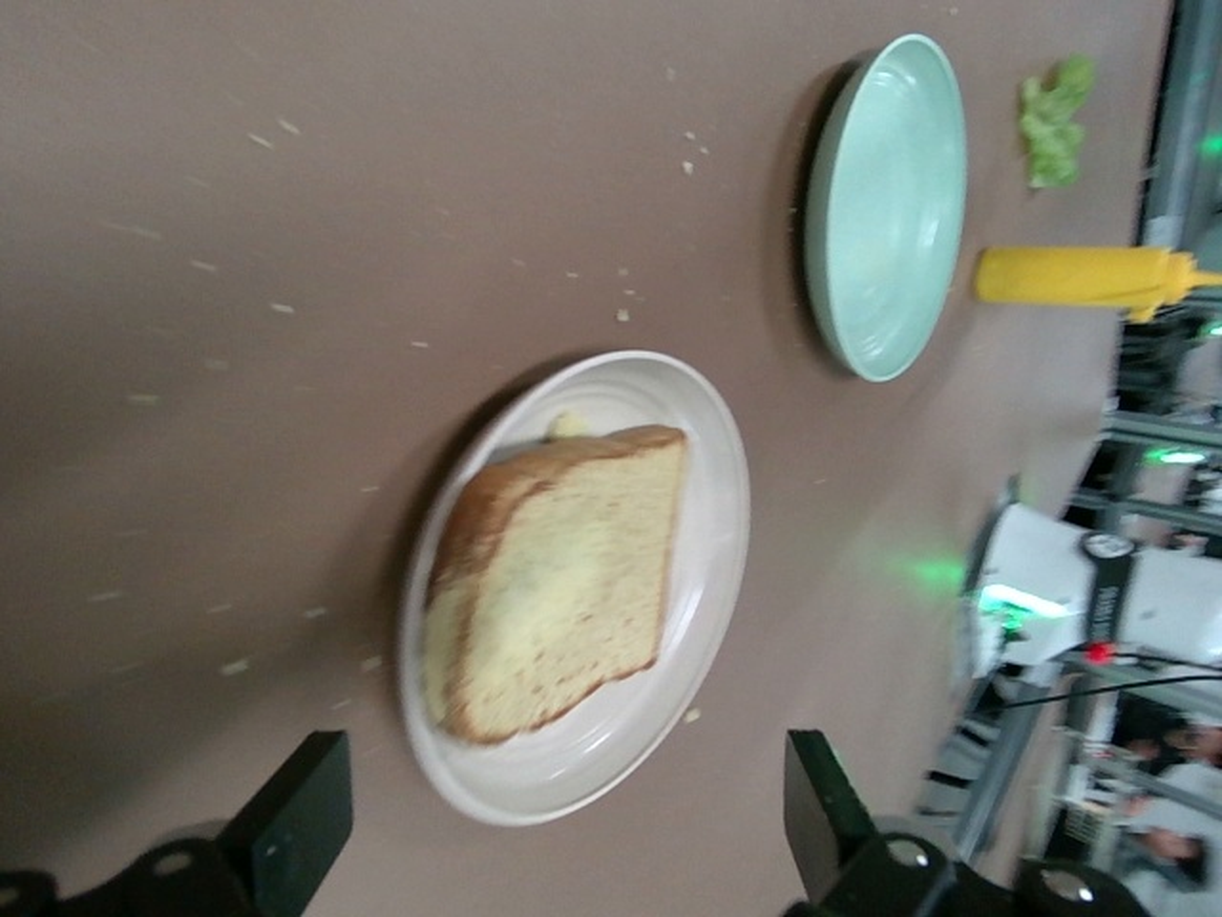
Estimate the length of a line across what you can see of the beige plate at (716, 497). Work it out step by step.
Actual span ≈ 20.3 cm
Edges: (478, 820), (663, 356)
Span in the image = √((663 - 478)² + (820 - 356)²) = 500 px
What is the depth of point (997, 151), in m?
0.63
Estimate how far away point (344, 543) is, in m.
0.25
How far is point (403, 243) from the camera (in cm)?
24.2
